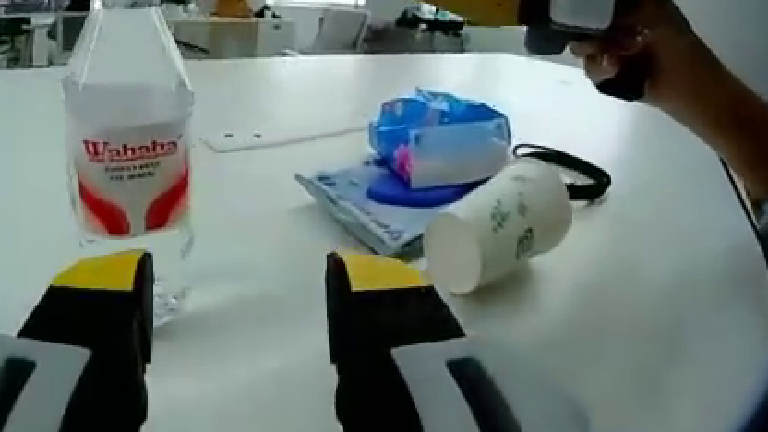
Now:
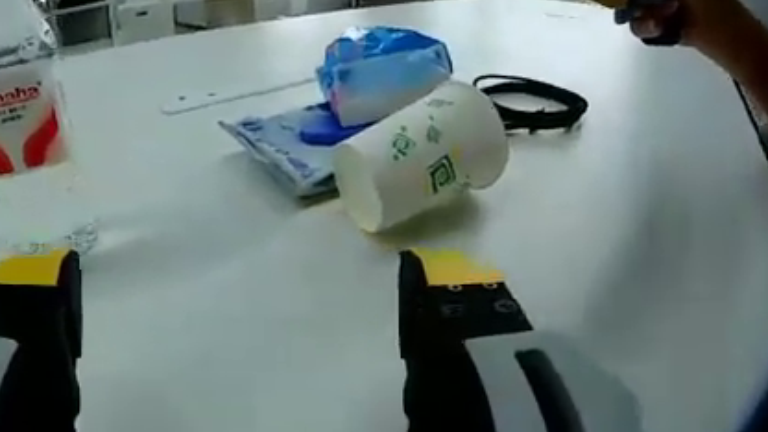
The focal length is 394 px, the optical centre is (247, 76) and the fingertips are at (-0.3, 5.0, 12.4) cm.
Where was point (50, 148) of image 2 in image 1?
[175, 210]
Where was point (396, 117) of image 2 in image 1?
[487, 189]
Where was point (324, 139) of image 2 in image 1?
[394, 199]
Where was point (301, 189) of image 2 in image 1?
[392, 250]
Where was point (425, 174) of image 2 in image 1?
[514, 244]
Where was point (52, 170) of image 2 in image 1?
[171, 233]
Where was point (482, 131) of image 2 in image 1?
[556, 207]
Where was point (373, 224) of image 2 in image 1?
[467, 287]
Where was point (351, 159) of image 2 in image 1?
[452, 227]
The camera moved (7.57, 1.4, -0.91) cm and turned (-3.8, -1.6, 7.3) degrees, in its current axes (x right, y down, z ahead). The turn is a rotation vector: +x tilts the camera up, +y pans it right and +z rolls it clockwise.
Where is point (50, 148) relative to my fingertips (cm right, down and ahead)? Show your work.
In image 1: (175, 210)
Lens distortion: too large to triangulate
Estimated depth ~ 17.0 cm
Right of the camera ~ -9.5 cm
Down from the camera ~ 3.5 cm
Offset = (right, down, depth) - fingertips = (-9.5, 3.5, 17.0) - (-0.3, 5.0, 12.4) = (-9.2, -1.5, 4.6) cm
Would the fingertips close on that exact spot? no
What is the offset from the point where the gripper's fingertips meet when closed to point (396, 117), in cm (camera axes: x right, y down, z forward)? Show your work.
In image 1: (487, 189)
Lens distortion: too large to triangulate
Estimated depth ~ 20.6 cm
Right of the camera ~ 8.2 cm
Down from the camera ~ 2.3 cm
Offset = (right, down, depth) - fingertips = (8.2, 2.3, 20.6) - (-0.3, 5.0, 12.4) = (8.5, -2.7, 8.2) cm
Would the fingertips close on that exact spot? no
